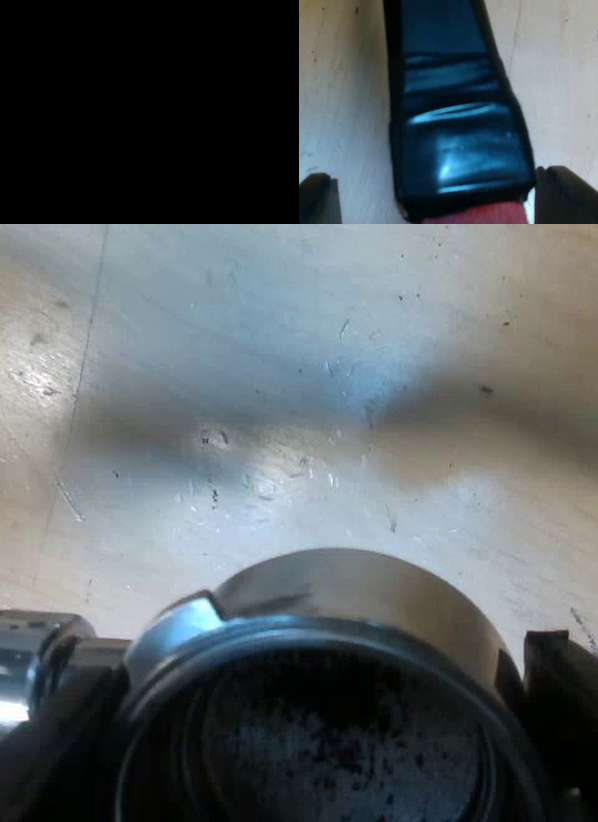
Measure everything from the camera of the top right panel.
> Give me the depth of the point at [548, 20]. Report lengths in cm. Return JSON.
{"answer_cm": 28.5}
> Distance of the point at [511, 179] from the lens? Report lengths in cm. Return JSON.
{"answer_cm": 10.6}
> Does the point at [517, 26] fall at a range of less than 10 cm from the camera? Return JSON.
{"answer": false}
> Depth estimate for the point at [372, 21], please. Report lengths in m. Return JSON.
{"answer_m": 0.286}
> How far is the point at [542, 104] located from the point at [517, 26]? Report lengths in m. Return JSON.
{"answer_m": 0.053}
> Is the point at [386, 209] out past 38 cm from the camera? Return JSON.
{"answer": false}
